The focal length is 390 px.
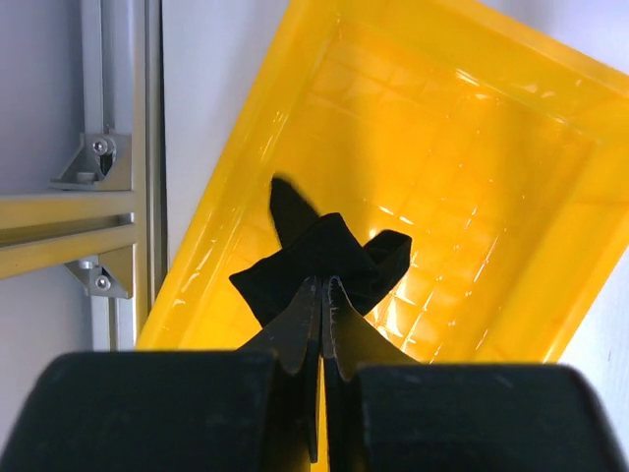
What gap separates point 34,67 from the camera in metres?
0.258

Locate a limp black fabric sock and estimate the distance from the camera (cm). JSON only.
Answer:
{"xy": [344, 251], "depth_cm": 17.3}

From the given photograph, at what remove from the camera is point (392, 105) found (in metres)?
0.289

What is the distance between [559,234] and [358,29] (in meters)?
0.212

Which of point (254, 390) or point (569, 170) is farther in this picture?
point (569, 170)

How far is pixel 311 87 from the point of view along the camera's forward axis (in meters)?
0.292

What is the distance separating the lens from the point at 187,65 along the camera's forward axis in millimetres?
296

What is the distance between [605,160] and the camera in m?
0.265

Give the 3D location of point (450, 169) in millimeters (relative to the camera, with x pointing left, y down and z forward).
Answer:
(-100, -51, 291)

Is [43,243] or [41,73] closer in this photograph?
[43,243]

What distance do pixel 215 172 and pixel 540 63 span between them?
211 mm

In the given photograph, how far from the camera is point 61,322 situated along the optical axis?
0.283 meters

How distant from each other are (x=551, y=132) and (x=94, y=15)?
1.135 ft

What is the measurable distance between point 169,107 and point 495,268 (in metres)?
0.283

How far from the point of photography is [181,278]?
24.8 centimetres

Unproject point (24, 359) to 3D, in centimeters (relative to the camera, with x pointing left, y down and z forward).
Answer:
(19.7, 8.2, 25.3)

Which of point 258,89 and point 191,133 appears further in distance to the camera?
point 191,133

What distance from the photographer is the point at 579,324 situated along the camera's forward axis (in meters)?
0.238
